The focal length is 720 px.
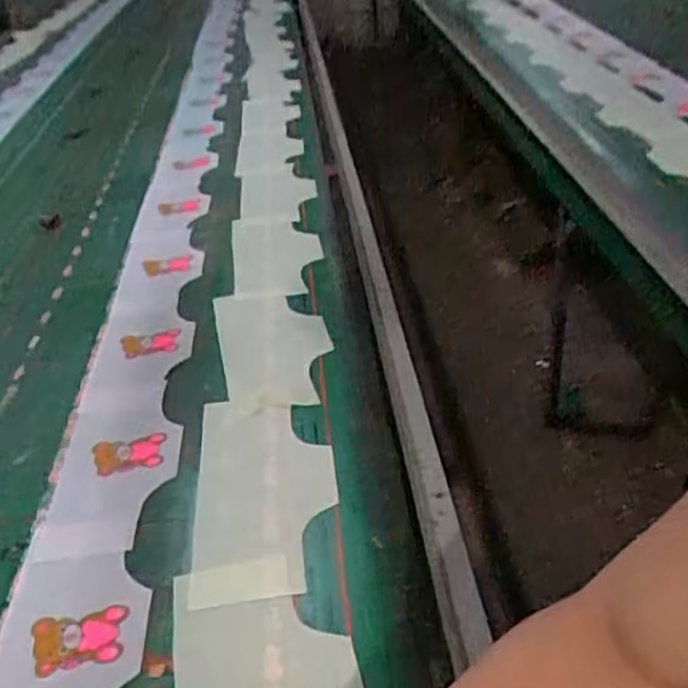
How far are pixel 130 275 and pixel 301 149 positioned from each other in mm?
643

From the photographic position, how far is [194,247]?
4.210 ft

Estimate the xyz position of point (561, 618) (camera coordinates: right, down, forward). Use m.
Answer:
(0.126, 0.159, 0.421)

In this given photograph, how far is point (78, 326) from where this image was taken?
3.444 ft

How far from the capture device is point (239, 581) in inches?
27.37

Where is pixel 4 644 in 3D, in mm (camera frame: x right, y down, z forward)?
(-308, 273, 658)

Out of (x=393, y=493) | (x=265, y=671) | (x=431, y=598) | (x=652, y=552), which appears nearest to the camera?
(x=652, y=552)

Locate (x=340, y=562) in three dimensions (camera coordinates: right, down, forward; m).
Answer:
(-0.004, 0.215, 0.713)

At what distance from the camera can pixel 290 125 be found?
1851 millimetres

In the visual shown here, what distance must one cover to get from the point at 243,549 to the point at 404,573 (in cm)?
16.3

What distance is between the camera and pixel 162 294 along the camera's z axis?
117.2cm

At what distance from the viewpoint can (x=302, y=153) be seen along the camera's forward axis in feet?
5.49

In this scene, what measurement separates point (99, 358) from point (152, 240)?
31.4 cm

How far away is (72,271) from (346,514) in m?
0.77

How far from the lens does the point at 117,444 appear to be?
862 mm

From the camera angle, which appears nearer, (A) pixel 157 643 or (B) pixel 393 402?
(A) pixel 157 643

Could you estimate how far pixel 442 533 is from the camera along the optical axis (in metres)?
0.76

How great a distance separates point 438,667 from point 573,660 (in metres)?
0.27

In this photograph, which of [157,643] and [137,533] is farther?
[137,533]

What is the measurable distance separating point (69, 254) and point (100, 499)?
2.189ft

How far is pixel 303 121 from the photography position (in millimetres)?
1901

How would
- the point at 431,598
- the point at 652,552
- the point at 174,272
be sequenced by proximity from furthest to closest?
1. the point at 174,272
2. the point at 431,598
3. the point at 652,552

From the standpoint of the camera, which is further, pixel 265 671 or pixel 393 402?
pixel 393 402
